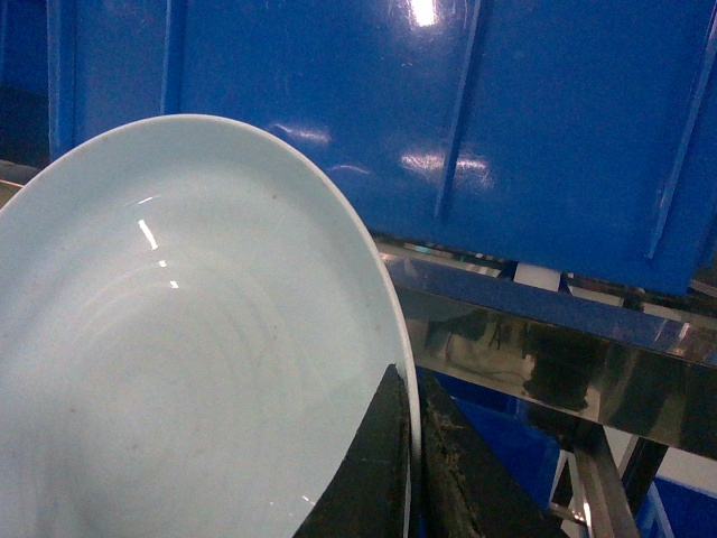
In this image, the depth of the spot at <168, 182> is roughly 140 millimetres.
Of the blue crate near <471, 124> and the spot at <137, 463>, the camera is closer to the spot at <137, 463>.
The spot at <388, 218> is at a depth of 252 millimetres.
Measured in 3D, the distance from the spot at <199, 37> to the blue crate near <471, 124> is 183 millimetres.
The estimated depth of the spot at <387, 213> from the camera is 251 millimetres.
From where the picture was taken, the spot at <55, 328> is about 149 millimetres away.
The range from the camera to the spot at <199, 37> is 283 millimetres.
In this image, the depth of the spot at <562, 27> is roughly 205 millimetres.
